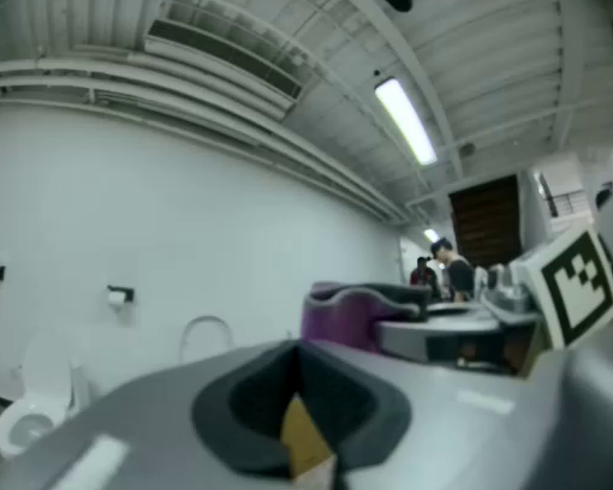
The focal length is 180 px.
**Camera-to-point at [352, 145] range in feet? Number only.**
6.9

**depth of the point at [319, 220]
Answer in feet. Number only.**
7.5

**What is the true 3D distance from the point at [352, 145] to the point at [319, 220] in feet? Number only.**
3.4

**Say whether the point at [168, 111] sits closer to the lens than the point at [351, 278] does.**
yes

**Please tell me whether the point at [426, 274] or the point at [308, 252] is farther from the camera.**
point at [426, 274]

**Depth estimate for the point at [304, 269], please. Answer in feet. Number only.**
6.4

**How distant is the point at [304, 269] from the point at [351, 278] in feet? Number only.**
2.8

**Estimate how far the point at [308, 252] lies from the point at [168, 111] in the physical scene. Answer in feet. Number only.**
6.5

